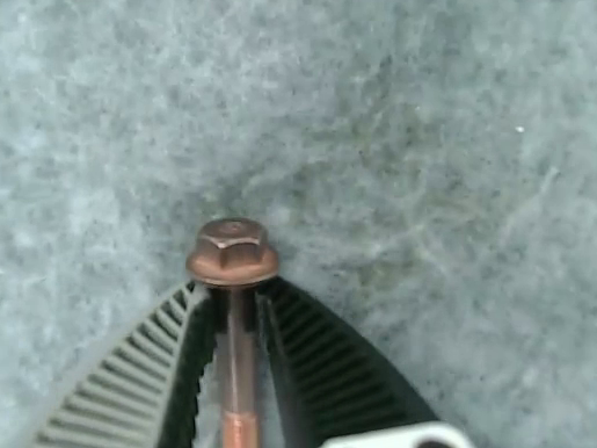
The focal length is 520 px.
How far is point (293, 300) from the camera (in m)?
0.116
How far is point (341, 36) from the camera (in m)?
0.124
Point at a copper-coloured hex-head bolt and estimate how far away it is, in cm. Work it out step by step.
Pixel: (233, 254)
Endpoints: (191, 253), (276, 253)
Apparent span = 276 − 191 = 85 px
Real span ≈ 1.9 cm
Distance = focal length × real span / apparent span = 520 × 1.9 / 85 = 11.6 cm
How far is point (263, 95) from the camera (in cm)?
12.4
